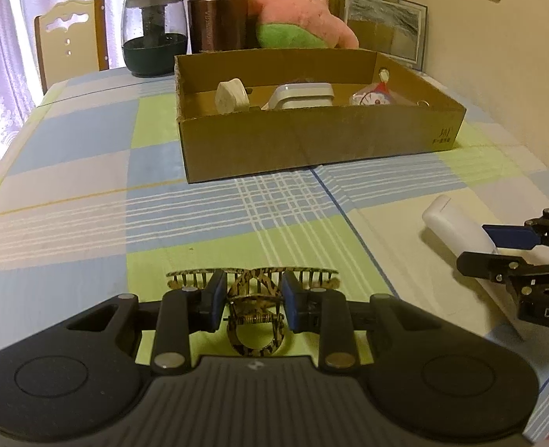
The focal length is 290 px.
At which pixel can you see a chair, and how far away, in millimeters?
[68, 47], 783 millimeters

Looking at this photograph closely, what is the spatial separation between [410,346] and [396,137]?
0.271m

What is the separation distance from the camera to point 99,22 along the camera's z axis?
747 millimetres

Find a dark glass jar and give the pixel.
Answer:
(154, 43)

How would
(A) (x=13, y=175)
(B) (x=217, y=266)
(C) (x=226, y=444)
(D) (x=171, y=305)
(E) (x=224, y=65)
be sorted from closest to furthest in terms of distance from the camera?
1. (C) (x=226, y=444)
2. (D) (x=171, y=305)
3. (B) (x=217, y=266)
4. (A) (x=13, y=175)
5. (E) (x=224, y=65)

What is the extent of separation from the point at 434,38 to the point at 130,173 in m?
0.703

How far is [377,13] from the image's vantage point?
20.09 inches

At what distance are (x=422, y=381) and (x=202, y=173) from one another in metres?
0.233

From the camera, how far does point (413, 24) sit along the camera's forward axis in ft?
1.651

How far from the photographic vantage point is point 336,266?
20.5 cm

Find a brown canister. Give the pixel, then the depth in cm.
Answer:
(219, 12), 39.9 cm

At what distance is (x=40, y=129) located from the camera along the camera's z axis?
309mm

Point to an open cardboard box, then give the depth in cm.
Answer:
[318,141], 26.0 cm

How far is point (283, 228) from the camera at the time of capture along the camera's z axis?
0.745 ft

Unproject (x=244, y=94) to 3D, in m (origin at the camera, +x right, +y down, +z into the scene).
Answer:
(-0.032, -0.143, 0.301)

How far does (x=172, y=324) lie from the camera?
0.077 meters

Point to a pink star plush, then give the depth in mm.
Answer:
(303, 12), 425 mm

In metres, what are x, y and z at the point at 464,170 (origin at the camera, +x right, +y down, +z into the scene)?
(0.240, -0.062, 0.306)

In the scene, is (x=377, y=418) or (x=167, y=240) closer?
(x=377, y=418)

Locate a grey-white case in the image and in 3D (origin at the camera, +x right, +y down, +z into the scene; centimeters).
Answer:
[301,96], at (2.8, -12.7, 27.5)

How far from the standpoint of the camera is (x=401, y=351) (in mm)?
63

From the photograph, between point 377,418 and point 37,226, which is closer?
point 377,418

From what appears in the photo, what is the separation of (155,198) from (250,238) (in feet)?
0.302
